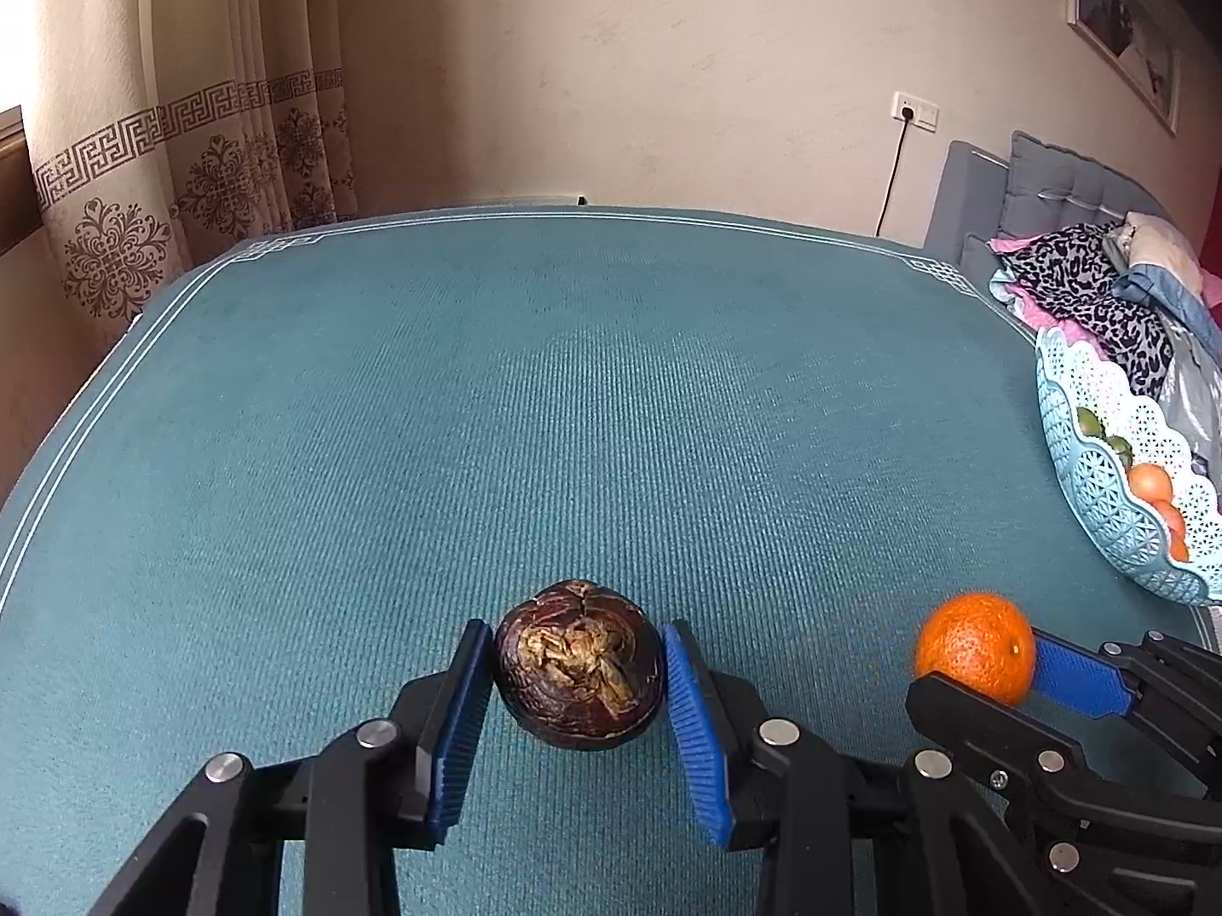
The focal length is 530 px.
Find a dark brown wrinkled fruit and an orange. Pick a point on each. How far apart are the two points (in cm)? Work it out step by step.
Dark brown wrinkled fruit: pixel (581, 666), depth ~ 10.2 cm
Orange: pixel (979, 639), depth ~ 9.9 cm
Gap in the image plane ~ 9.9 cm
Depth gap = 10.2 - 9.9 = 0.3 cm
Distance = sqrt(gap in the image plane**2 + depth gap**2) = sqrt(9.9**2 + 0.3**2) = 9.9 cm
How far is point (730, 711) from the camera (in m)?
0.082
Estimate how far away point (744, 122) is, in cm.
103.0
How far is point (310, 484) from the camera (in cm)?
19.0
